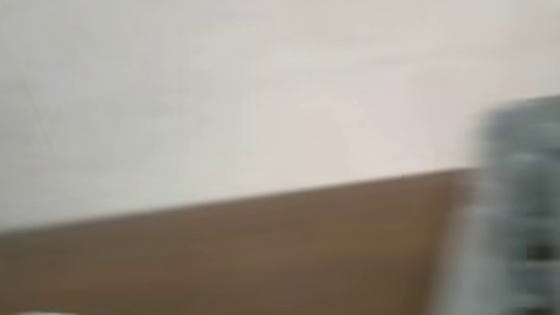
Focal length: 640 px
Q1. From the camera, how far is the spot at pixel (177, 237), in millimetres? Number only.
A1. 563

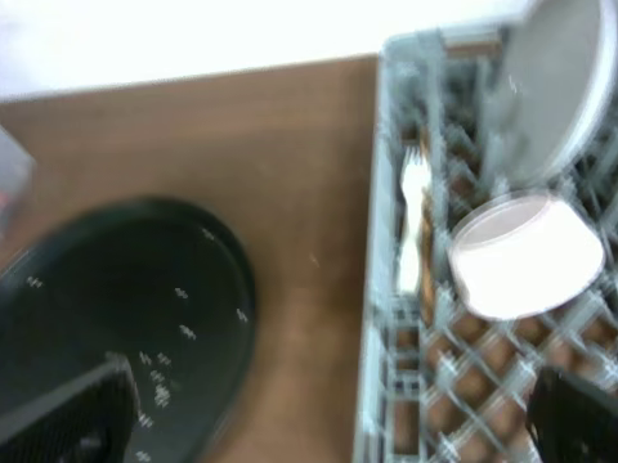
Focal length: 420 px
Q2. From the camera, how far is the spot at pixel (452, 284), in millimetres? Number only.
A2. 385

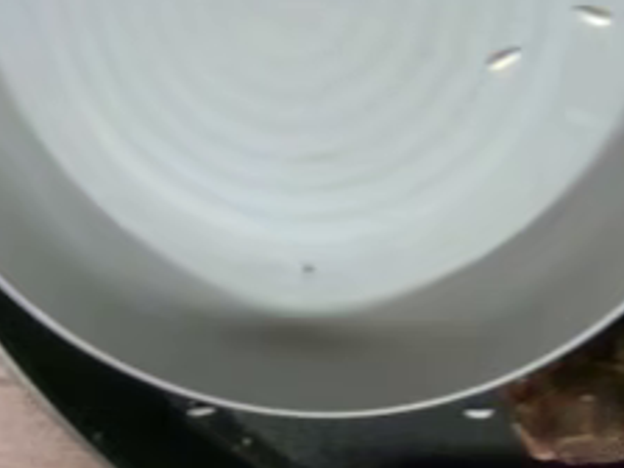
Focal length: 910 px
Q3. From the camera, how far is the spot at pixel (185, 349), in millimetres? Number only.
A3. 215

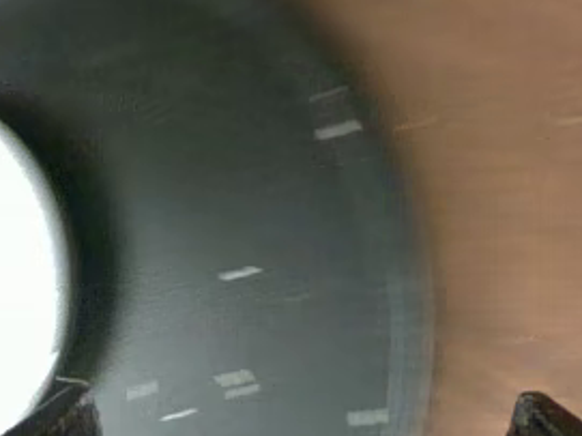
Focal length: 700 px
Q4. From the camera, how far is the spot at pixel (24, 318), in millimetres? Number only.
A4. 368

